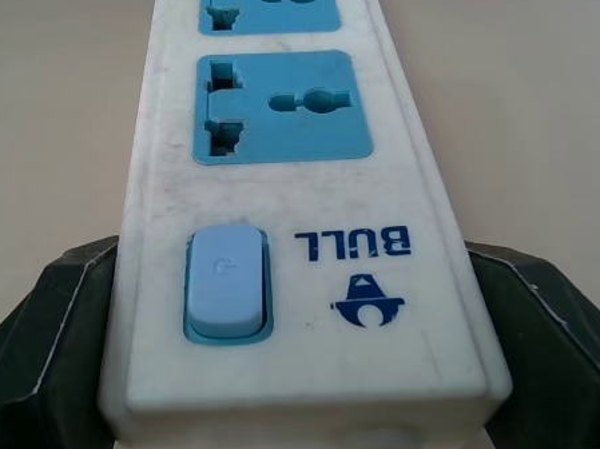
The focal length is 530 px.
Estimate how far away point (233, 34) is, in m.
0.116
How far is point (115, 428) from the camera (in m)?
0.068
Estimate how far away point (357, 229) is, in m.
0.080
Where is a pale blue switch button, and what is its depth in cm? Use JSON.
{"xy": [225, 301], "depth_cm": 7.3}
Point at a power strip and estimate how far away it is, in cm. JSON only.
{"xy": [298, 314], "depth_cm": 7.4}
